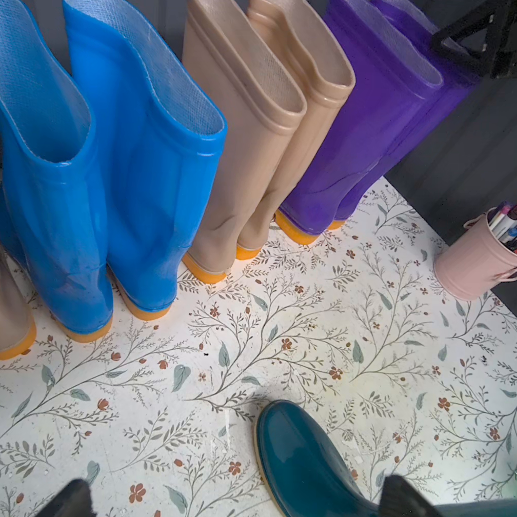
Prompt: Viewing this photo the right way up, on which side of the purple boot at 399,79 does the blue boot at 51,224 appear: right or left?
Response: left

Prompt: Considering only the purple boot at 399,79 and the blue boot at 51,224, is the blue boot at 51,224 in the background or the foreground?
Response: the foreground

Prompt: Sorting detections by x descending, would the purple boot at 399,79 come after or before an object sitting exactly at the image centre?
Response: before

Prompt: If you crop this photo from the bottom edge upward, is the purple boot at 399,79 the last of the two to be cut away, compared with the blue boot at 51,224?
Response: yes

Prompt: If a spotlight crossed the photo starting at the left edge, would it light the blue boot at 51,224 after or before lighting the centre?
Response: before

